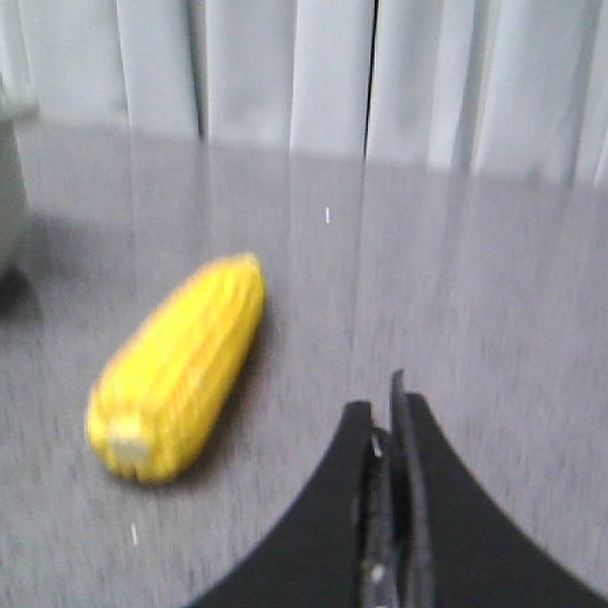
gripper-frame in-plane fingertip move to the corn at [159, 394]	Left 3.7 inches / down 3.0 inches.
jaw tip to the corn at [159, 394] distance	7.4 inches.
